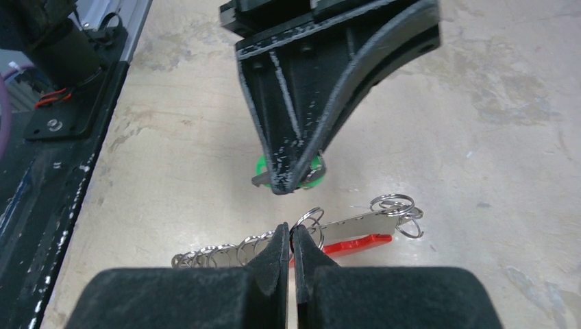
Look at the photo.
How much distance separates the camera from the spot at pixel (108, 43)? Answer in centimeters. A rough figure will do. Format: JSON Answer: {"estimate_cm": 40}
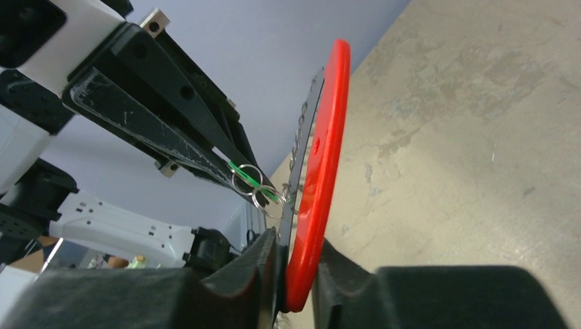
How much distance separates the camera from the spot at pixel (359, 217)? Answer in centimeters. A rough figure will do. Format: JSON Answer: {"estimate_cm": 43}
